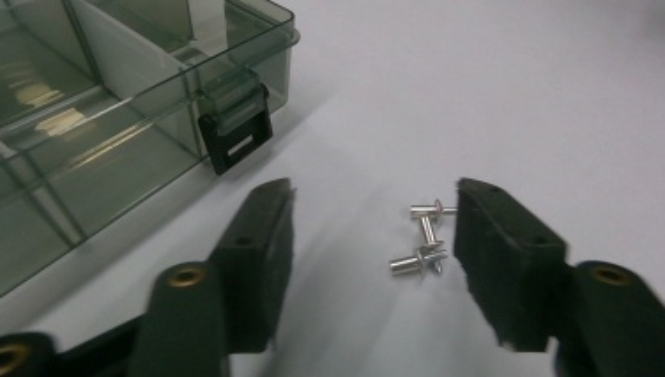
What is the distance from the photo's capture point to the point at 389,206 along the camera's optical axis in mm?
143

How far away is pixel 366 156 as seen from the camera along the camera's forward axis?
158mm

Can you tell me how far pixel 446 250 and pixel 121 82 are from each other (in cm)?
13.6

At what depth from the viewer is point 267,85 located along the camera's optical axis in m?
0.145

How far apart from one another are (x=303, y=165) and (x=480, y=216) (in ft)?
0.266

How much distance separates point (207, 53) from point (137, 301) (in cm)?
12.3

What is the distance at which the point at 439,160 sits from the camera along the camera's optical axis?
6.37 inches

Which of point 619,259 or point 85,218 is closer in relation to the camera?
point 85,218

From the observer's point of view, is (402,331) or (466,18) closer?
(402,331)

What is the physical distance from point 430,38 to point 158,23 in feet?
0.482

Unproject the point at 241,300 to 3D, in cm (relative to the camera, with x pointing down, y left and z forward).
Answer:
(2.1, 1.7, 7.1)

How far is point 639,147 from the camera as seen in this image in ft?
0.612

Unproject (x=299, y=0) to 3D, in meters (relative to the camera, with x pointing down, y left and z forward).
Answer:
(-0.114, 0.020, 0.231)

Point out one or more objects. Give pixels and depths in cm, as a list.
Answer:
- black latch [237, 135]: 13.6 cm

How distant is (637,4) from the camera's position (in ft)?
0.978

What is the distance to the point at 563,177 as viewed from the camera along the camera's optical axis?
0.166 m

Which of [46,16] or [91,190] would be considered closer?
[91,190]

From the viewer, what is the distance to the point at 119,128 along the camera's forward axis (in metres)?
0.102
